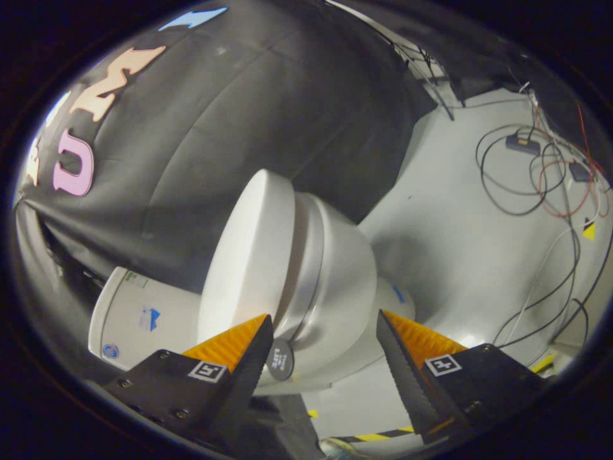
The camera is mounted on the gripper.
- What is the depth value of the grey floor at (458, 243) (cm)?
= 36.6
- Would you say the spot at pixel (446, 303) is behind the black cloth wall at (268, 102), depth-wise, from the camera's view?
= no
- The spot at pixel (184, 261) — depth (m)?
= 0.758
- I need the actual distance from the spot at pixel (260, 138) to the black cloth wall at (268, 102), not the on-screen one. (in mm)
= 131
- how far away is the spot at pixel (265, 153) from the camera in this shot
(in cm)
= 58.9
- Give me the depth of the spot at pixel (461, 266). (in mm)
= 333
